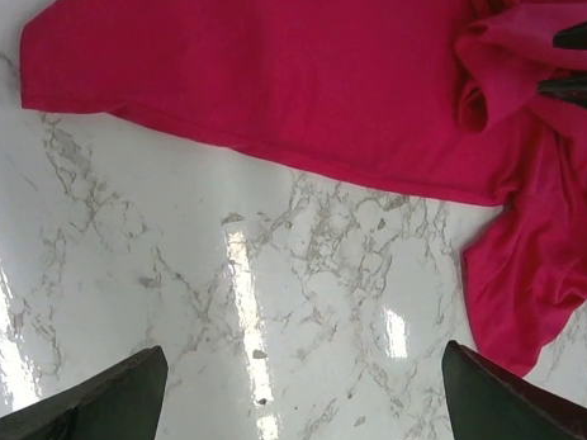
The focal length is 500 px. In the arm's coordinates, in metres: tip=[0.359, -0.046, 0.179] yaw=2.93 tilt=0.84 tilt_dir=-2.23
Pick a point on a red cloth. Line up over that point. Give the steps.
Red cloth: at (393, 90)
Spot straight below the gripper: (181, 289)
Error right in the picture ≈ 0.150 m
Error up in the picture ≈ 0.130 m
Picture right, in the arm's axes = (cos(yaw), sin(yaw)) = (cos(2.93), sin(2.93)) = (-0.978, 0.210)
Picture up, in the arm's axes = (-sin(yaw), cos(yaw)) = (-0.210, -0.978)
Move = error right * picture right + error up * picture up = 0.150 * (-0.978, 0.210) + 0.130 * (-0.210, -0.978) = (-0.174, -0.096) m
Goal = tip + move = (0.359, -0.046) + (-0.174, -0.096) = (0.185, -0.142) m
Length of the move = sqrt((-0.174)^2 + (-0.096)^2) = 0.199 m
Lined up before the move (within 0.02 m)? 0.199 >= 0.02, so no
